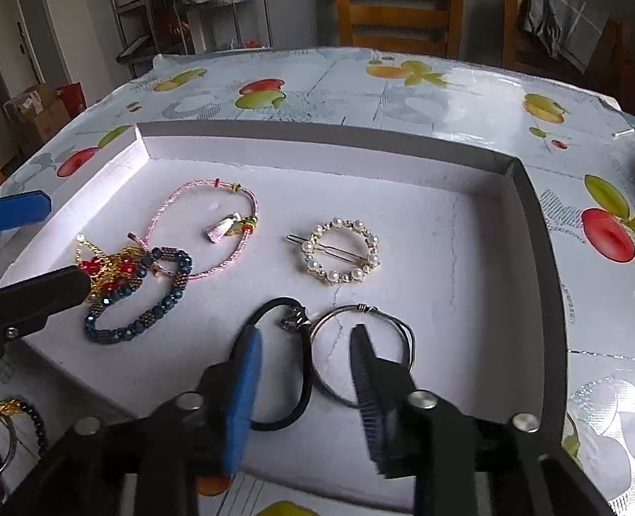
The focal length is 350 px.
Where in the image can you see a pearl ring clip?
(371, 256)

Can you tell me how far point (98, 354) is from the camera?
0.15m

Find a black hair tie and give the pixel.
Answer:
(304, 404)

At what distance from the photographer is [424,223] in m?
0.19

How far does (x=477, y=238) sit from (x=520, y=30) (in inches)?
37.73

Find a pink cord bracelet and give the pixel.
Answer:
(255, 208)

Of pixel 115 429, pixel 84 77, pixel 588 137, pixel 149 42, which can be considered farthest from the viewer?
pixel 149 42

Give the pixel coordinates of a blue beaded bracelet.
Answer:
(122, 328)

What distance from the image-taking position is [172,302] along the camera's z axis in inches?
6.43

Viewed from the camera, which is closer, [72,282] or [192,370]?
[72,282]

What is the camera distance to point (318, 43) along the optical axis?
3.582ft

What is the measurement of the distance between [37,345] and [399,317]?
0.664 feet

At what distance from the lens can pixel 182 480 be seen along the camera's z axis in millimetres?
49

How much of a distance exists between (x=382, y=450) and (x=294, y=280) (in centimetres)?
11.3

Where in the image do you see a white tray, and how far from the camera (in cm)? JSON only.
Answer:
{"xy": [324, 138], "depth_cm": 21.3}

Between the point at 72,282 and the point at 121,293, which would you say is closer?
the point at 72,282

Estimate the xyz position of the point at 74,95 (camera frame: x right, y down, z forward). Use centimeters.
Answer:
(-147.3, -99.1, 154.1)

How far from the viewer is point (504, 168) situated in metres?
0.18

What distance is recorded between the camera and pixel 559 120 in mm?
291

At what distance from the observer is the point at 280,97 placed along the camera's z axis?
33.8 cm

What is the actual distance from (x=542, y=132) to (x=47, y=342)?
434 mm

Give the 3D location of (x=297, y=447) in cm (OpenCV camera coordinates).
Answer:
(-0.7, 7.3, 11.8)
